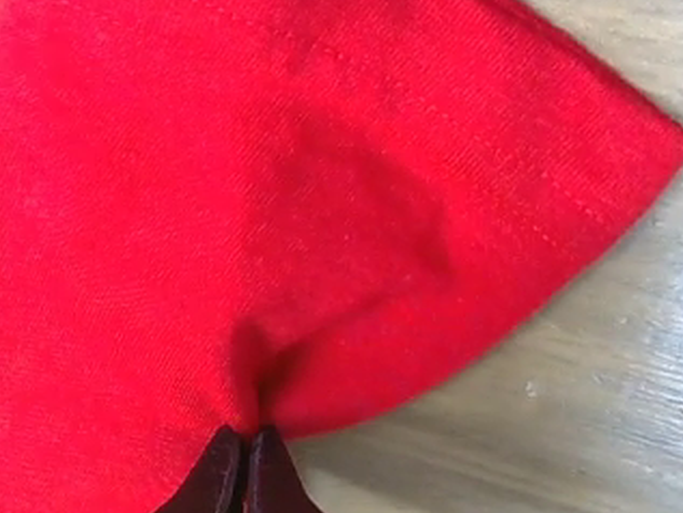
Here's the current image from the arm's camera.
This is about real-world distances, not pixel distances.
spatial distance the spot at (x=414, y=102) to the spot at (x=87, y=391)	74 millimeters
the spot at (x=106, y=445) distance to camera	146 millimeters
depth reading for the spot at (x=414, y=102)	121 millimeters
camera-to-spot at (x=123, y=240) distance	135 millimeters
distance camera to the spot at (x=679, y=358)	128 millimeters
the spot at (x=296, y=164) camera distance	127 millimeters
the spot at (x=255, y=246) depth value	130 millimeters
